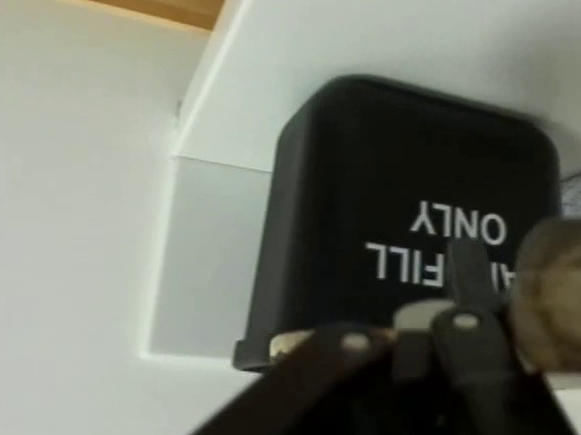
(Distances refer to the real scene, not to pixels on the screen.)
The distance from the point at 440,316 to the point at 498,115 is 13.6 in.
The point at 498,115 is more remote from the camera than the point at 440,316 by 12.6 in.
In this photo, of the point at 245,309 and the point at 465,229, the more distant one is the point at 245,309.
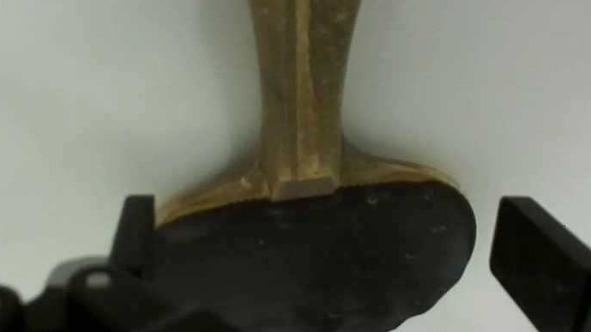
The distance from the point at 424,220 to the point at 457,66 is 2.3 in.
In this photo, of the point at 573,238 and the point at 195,322, the more distant one is the point at 573,238.
